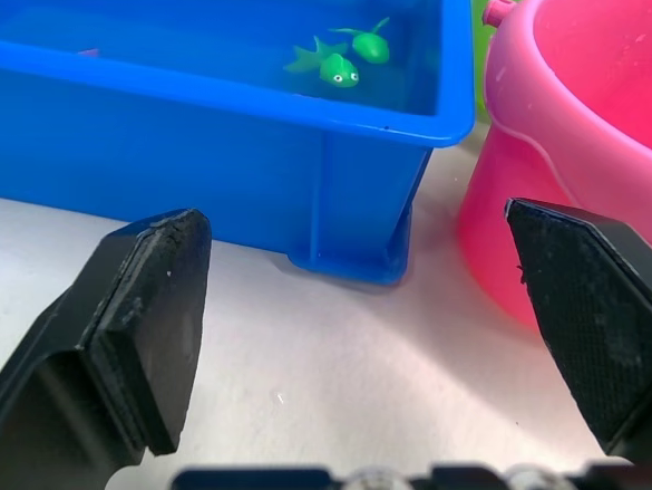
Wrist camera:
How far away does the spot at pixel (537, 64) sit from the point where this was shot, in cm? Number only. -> 11.6
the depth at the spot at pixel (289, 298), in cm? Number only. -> 17.0
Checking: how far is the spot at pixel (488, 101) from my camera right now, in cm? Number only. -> 13.4
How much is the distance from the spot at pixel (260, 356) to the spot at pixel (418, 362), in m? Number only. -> 0.057
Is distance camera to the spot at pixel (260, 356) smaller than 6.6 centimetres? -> No.
